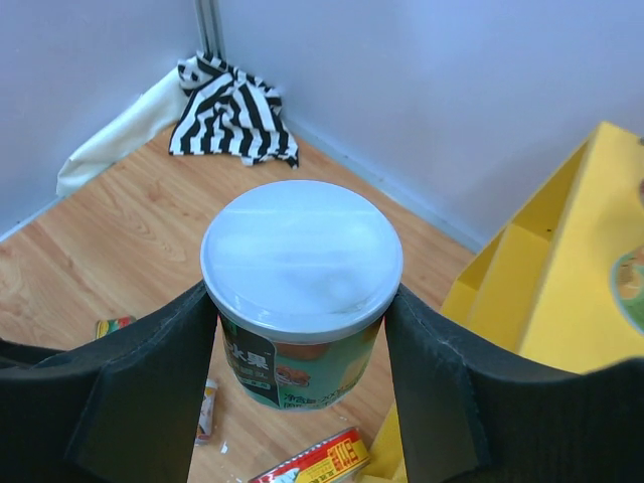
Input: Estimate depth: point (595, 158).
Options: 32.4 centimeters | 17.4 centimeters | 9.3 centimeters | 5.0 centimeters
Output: 32.4 centimeters
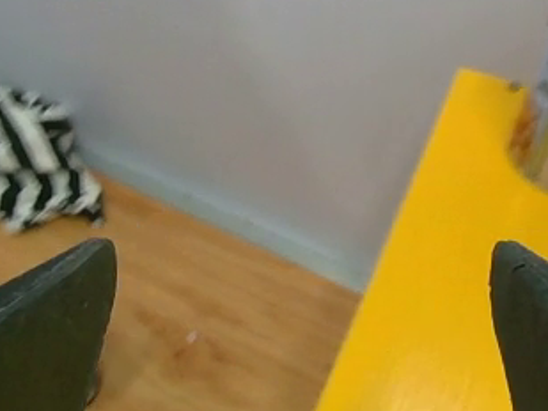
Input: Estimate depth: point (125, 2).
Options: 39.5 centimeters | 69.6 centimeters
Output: 69.6 centimeters
